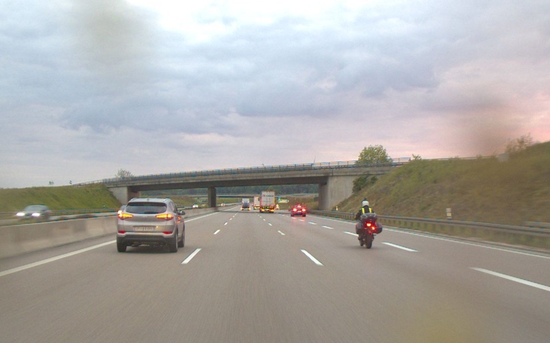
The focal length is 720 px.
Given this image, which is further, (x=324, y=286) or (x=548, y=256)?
(x=548, y=256)

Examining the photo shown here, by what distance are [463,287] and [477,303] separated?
230 cm

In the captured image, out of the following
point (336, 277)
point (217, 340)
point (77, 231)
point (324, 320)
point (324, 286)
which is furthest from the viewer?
point (77, 231)

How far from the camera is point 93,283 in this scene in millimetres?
14115

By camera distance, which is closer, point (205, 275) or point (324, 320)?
point (324, 320)

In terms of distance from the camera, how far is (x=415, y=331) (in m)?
9.08

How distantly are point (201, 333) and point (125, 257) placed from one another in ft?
42.3

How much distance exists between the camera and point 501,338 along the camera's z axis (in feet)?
28.6

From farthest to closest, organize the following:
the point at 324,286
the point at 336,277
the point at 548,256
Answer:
1. the point at 548,256
2. the point at 336,277
3. the point at 324,286

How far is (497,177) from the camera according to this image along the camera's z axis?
5217 centimetres

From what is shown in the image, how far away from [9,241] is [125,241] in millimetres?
3246

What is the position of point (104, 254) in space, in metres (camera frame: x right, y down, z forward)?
(-5.44, 2.52, 22.68)

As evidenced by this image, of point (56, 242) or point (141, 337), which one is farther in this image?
point (56, 242)

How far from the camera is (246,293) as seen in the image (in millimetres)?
12801

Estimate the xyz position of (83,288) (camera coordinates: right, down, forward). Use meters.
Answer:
(-3.62, 2.11, 13.44)

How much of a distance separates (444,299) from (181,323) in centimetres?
497

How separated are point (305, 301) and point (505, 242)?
21577mm

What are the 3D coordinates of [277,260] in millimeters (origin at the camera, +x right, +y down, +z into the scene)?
(80, 2411, 20261)

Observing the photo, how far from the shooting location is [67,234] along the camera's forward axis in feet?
84.8

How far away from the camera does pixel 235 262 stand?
65.0 ft

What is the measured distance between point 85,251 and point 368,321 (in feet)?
51.6

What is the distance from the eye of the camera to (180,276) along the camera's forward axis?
1588 centimetres

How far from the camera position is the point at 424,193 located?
233ft
